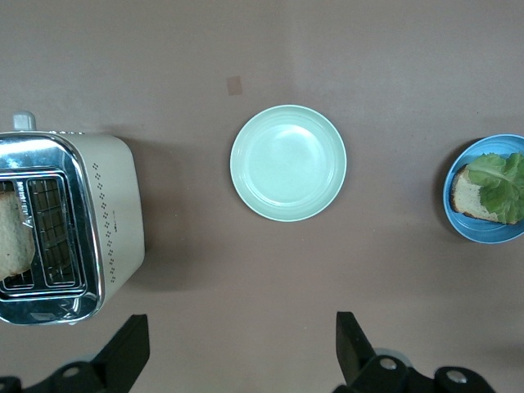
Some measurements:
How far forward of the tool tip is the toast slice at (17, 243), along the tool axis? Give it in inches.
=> Roughly 8.8 in
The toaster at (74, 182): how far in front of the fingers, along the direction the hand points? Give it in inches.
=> Roughly 8.7 in
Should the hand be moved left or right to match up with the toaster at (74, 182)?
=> Left
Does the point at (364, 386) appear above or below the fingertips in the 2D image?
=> Below
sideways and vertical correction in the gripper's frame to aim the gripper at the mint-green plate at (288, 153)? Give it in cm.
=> Right 5.1 cm; up 10.9 cm
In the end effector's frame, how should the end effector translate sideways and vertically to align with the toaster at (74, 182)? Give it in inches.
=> Left 8.6 in; up 2.5 in
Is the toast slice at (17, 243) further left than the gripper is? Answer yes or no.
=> Yes
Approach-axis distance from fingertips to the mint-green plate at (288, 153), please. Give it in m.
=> Roughly 0.402 m
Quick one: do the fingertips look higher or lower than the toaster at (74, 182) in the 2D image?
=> Lower
